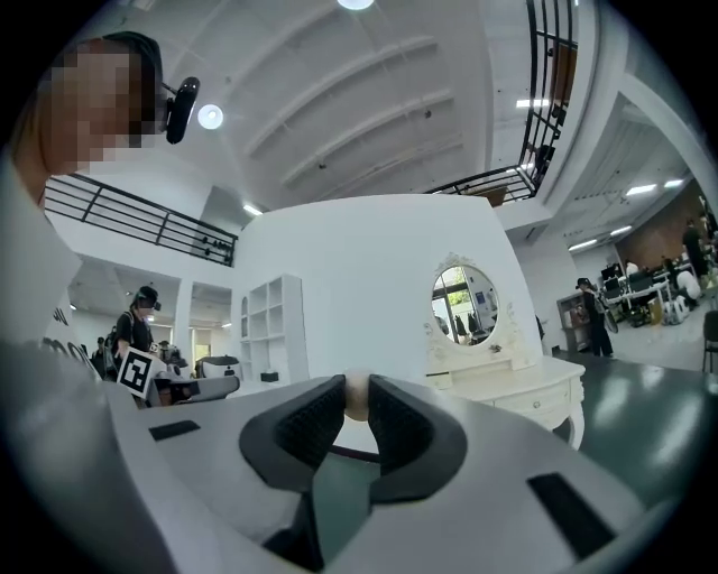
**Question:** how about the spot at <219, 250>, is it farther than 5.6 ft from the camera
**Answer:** yep

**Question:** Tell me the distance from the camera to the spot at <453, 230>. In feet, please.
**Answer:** Depth: 4.1 ft.

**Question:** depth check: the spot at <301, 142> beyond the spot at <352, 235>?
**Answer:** yep

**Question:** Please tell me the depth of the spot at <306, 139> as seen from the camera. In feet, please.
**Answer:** About 12.8 ft.

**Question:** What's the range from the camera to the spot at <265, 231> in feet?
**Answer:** Its depth is about 8.6 ft.

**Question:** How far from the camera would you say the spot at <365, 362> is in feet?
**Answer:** 4.4 ft, roughly.

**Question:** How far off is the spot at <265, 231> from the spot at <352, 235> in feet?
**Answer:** Straight line: 6.2 ft.

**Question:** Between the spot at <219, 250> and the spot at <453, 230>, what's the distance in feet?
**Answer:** Looks like 14.6 ft.

